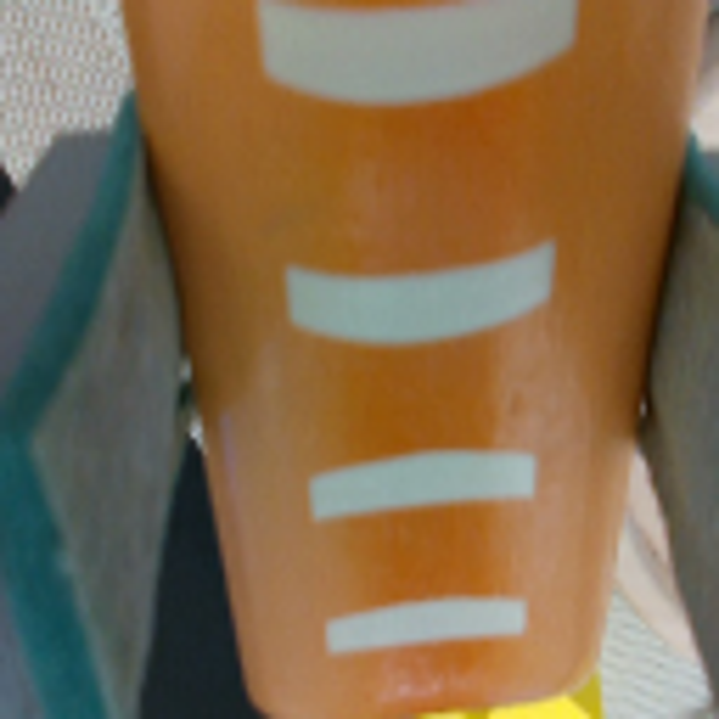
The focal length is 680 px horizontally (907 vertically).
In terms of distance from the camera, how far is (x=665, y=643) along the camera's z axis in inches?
10.63

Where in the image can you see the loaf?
[407, 339]

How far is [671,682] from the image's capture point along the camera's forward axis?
28.3 cm
